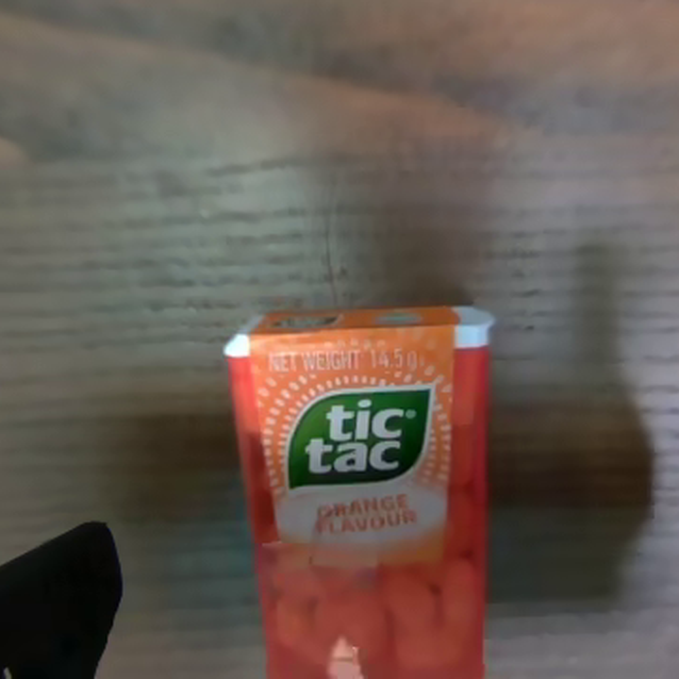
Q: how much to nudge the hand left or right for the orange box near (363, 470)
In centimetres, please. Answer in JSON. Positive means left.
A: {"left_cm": 0.6}
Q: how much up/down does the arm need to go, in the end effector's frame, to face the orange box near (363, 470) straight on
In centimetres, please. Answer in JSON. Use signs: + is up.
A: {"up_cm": 1.8}
